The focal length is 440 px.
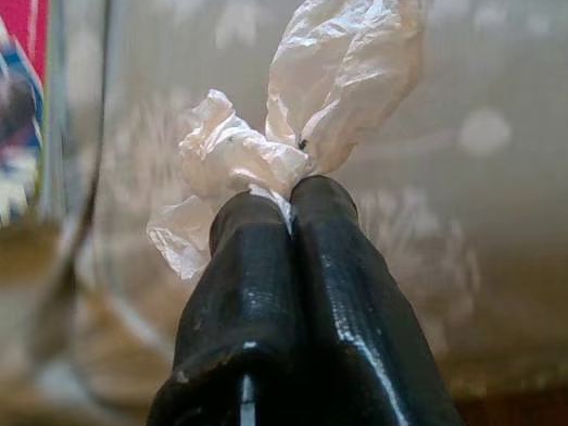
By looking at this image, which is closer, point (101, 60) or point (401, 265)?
point (401, 265)

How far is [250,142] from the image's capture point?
109 millimetres

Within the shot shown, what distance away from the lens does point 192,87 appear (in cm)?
19.0

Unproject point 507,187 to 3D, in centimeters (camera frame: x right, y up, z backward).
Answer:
(8.6, 1.0, -17.1)

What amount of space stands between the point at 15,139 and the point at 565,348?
23.7 cm

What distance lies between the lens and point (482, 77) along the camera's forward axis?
186 millimetres

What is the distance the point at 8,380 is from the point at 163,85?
132mm

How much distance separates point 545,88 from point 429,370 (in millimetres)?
167

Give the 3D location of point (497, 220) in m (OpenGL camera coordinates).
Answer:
(0.081, -0.003, -0.169)

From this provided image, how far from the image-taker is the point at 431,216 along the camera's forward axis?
16.9 cm

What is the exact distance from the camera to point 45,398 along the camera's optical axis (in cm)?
16.6

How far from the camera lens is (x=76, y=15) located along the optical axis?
204 mm

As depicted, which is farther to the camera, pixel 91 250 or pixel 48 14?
pixel 48 14

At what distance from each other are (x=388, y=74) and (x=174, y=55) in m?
0.118

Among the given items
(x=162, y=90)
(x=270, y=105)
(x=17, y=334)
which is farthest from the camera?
(x=162, y=90)

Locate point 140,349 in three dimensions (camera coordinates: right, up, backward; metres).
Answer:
(-0.054, -0.052, -0.165)

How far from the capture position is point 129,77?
192mm

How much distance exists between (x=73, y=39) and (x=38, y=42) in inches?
0.58

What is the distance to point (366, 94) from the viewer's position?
0.114 metres

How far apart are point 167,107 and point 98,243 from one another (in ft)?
0.209

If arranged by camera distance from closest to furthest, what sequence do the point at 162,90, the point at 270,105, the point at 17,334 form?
the point at 270,105, the point at 17,334, the point at 162,90

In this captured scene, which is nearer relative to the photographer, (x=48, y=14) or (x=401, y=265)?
(x=401, y=265)

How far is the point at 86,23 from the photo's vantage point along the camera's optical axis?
7.98 inches
